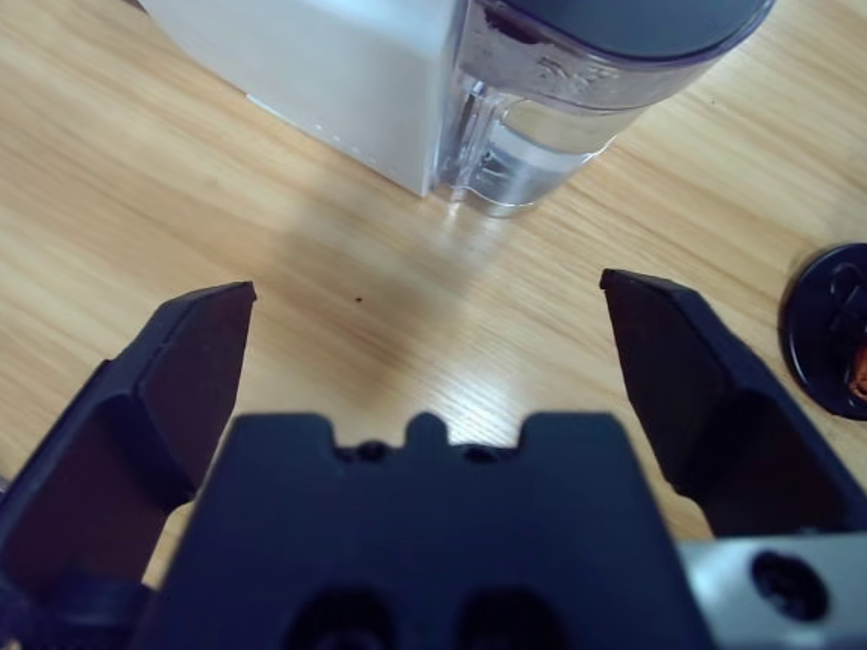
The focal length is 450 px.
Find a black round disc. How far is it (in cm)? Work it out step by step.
Pixel: (817, 358)
Edges: (838, 247), (838, 414)
Apparent span = 414 - 247 = 167 px
Physical span ≈ 10.3 cm
Distance from the camera = focal length · physical span / apparent span = 450 · 10.3 / 167 = 27.8 cm
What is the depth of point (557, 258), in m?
0.28
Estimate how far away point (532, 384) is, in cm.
27.2
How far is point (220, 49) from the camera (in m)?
0.23
